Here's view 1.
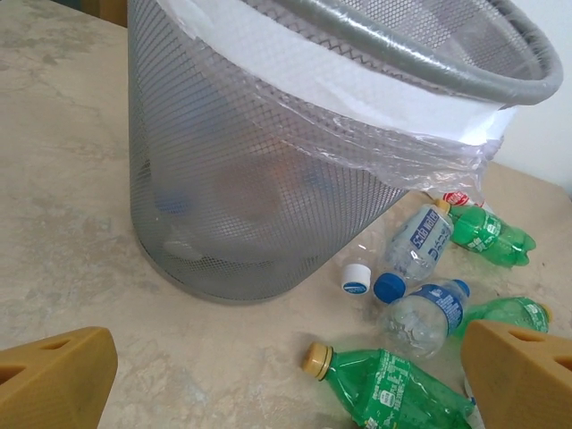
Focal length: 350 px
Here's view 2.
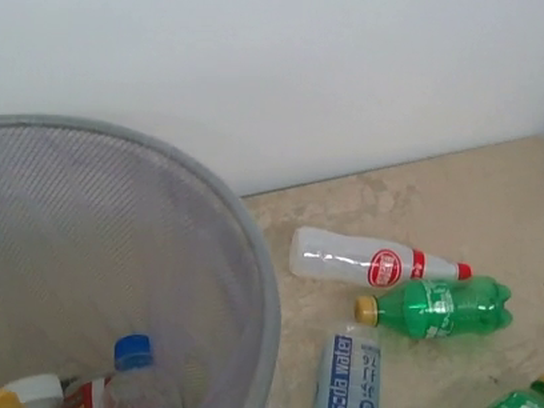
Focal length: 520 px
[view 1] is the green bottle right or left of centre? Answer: right
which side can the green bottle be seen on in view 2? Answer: right
